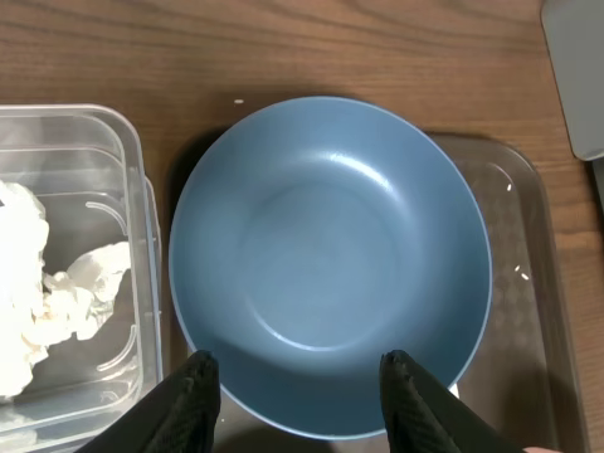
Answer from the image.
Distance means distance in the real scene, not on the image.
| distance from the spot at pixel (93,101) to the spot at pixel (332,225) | 183 mm. |
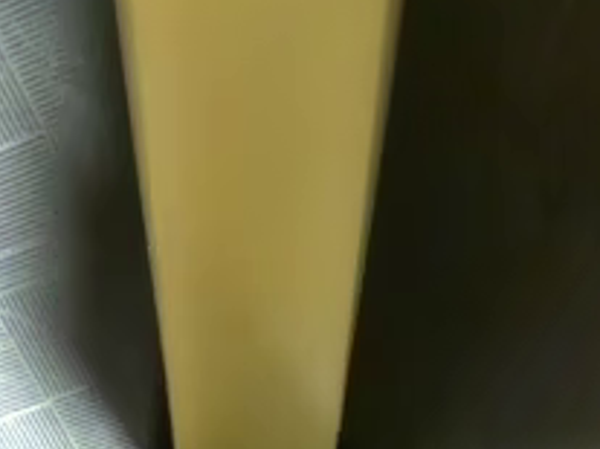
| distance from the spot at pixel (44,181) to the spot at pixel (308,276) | 26 mm. |
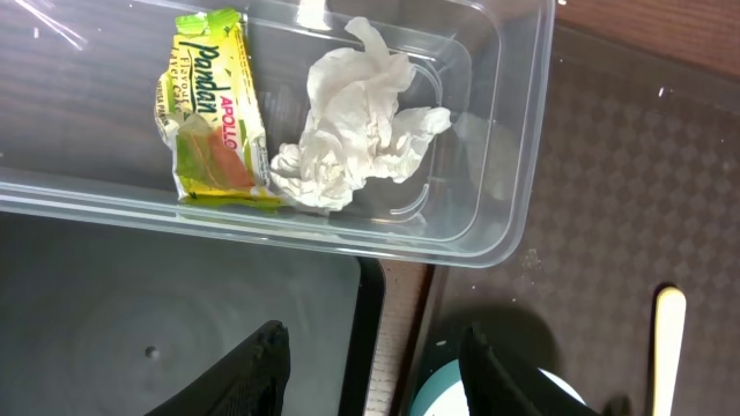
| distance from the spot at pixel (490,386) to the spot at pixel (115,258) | 247 mm. |
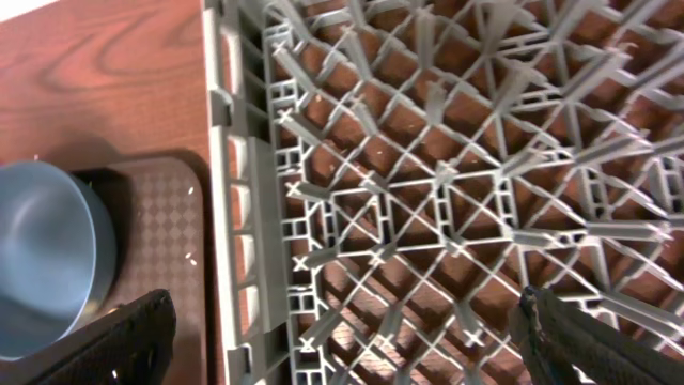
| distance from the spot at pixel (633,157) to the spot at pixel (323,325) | 271 mm. |
